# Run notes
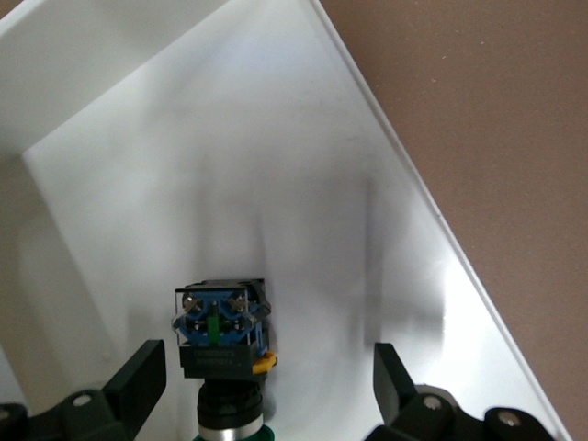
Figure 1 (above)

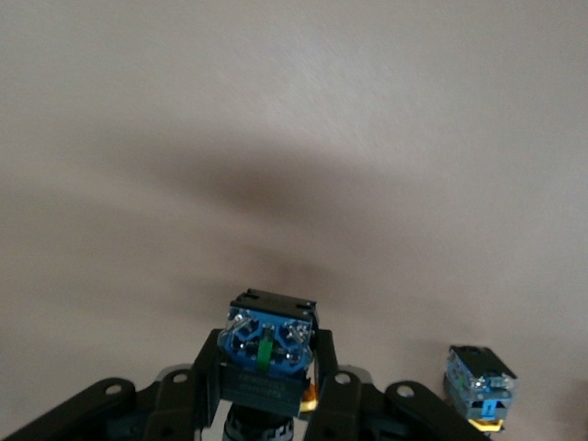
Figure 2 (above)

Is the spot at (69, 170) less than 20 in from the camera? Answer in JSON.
{"estimate": true}

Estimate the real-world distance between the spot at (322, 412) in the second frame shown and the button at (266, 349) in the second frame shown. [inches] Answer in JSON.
{"estimate_in": 1.8}

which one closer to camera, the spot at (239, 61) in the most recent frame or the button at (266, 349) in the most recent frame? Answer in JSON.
{"estimate": "button at (266, 349) in the most recent frame"}

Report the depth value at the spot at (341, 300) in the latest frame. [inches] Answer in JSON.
{"estimate_in": 9.9}

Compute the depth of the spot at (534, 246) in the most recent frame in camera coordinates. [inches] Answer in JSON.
{"estimate_in": 9.5}

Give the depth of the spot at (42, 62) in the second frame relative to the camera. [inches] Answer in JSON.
{"estimate_in": 8.4}

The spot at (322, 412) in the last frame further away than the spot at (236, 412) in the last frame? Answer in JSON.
{"estimate": false}

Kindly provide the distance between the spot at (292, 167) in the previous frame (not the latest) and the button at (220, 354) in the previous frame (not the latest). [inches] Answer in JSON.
{"estimate_in": 3.5}

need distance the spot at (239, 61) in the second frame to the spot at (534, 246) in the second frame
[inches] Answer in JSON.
{"estimate_in": 9.0}

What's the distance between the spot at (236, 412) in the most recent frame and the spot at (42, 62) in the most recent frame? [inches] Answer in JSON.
{"estimate_in": 9.0}

